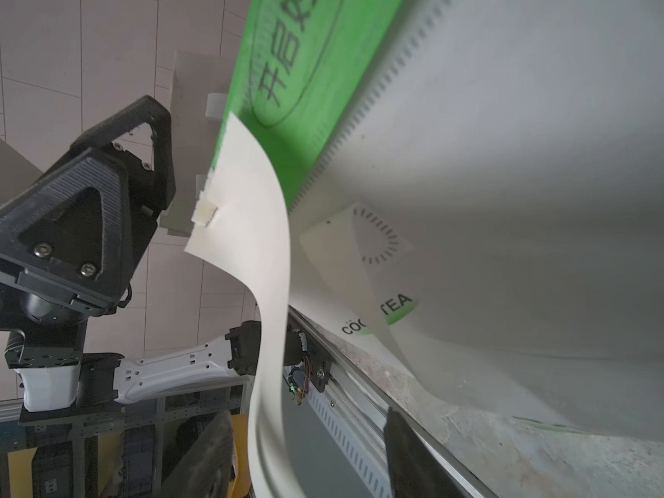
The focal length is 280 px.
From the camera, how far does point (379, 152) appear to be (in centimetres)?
7.6

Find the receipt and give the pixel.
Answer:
(262, 241)

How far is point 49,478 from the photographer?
55.83 inches

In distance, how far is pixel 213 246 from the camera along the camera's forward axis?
0.143 meters

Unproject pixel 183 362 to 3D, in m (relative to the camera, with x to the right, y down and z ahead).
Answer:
(-0.250, 0.178, 0.438)

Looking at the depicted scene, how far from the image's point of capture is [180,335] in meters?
0.736

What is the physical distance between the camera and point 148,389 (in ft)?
1.367

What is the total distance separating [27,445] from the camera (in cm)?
136.8

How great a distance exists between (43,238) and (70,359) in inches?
8.07

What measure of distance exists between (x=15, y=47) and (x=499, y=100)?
2.704 feet

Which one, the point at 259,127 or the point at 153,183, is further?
the point at 153,183

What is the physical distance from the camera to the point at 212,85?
1.057 ft

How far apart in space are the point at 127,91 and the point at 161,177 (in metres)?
0.564

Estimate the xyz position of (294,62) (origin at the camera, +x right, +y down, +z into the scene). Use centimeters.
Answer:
(-1.0, -4.2, 6.9)

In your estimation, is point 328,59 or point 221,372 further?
point 221,372

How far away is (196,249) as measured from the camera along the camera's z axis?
14.9 centimetres
